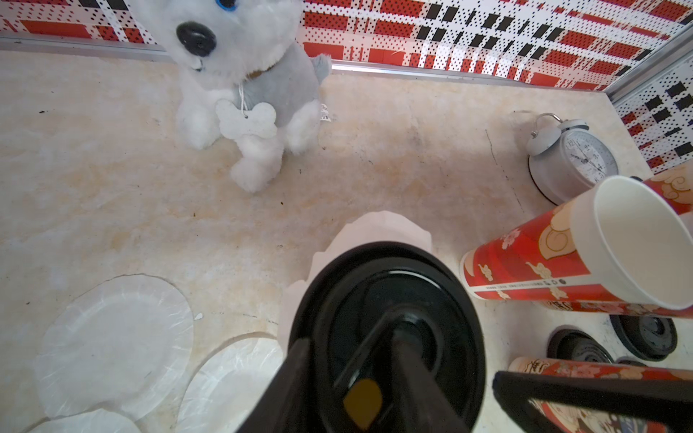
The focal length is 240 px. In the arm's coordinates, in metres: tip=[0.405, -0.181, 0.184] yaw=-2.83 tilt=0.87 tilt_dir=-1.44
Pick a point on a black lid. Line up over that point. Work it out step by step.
Black lid: at (431, 285)
Where the gripper would land: (350, 351)
Error right in the image ≈ 0.034 m
Error up in the image ≈ 0.023 m
Image right, in the arm's axes = (cos(yaw), sin(yaw)) = (cos(-2.83), sin(-2.83)) = (-0.952, -0.307)
Image up, in the arm's axes = (-sin(yaw), cos(yaw)) = (0.307, -0.952)
Move = error right × image right + error up × image up = 0.034 × (-0.952, -0.307) + 0.023 × (0.307, -0.952) = (-0.025, -0.032) m
Goal = tip + move = (0.405, -0.181) + (-0.025, -0.032) = (0.380, -0.213) m
Length of the move = √((-0.025)² + (-0.032)²) = 0.041 m
Lined up before the move (within 0.02 m)? 0.041 ≥ 0.02, so no
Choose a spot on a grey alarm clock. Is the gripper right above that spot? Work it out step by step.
Grey alarm clock: at (574, 161)
Where the gripper would land: (350, 351)
Error right in the image ≈ 0.371 m
Error up in the image ≈ 0.213 m
Image right, in the arm's axes = (cos(yaw), sin(yaw)) = (cos(-2.83), sin(-2.83)) = (-0.952, -0.307)
Image up, in the arm's axes = (-sin(yaw), cos(yaw)) = (0.307, -0.952)
Move = error right × image right + error up × image up = 0.371 × (-0.952, -0.307) + 0.213 × (0.307, -0.952) = (-0.288, -0.317) m
Goal = tip + move = (0.405, -0.181) + (-0.288, -0.317) = (0.117, -0.498) m
Length of the move = √((-0.288)² + (-0.317)²) = 0.428 m
Lined up (within 0.02 m)? 0.428 ≥ 0.02, so no
